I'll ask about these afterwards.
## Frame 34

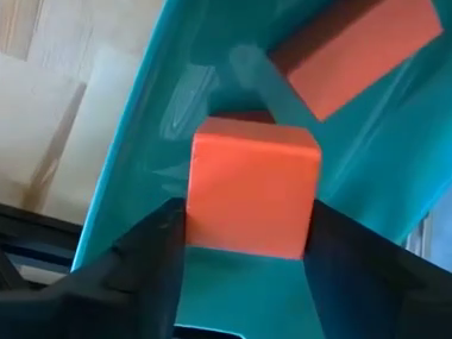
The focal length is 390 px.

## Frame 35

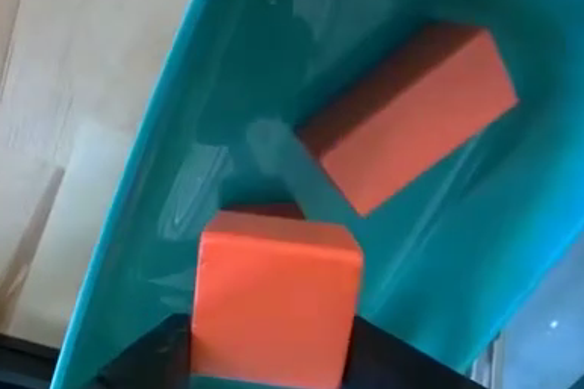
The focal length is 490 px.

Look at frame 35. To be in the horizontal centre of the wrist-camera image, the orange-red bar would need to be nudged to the left.
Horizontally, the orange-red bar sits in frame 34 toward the right.
